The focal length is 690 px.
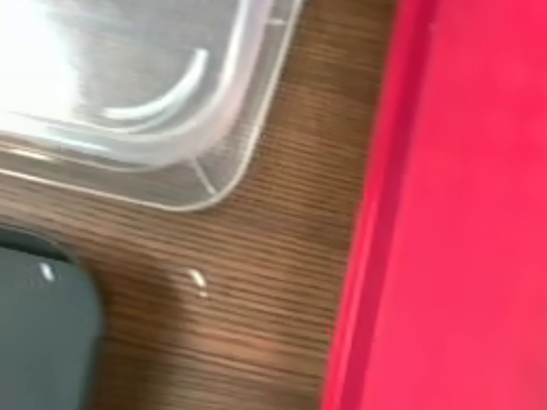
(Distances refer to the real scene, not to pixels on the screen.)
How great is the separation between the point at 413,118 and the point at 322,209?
0.143 feet

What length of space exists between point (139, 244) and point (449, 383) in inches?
4.54

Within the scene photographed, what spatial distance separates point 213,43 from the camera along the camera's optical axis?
22.8 centimetres

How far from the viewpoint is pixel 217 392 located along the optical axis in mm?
230

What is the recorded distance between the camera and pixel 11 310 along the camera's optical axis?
0.228m

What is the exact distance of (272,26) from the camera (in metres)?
0.228

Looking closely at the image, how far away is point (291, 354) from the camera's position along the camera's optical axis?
231mm

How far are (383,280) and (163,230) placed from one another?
0.076 m

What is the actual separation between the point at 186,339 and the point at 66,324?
3.9 cm

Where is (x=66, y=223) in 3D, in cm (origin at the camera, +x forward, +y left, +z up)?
(23.1, 6.7, -0.7)

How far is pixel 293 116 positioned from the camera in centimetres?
23.6

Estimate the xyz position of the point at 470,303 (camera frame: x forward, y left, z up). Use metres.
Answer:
(0.230, -0.068, -0.034)

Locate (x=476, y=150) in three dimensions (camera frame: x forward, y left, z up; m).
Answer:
(0.233, -0.070, 0.019)

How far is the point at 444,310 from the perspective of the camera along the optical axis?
0.754 feet

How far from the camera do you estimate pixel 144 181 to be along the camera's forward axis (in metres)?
0.228

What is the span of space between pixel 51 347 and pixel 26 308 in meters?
0.015

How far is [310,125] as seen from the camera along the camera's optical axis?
0.773 ft

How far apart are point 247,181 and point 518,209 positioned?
94 millimetres
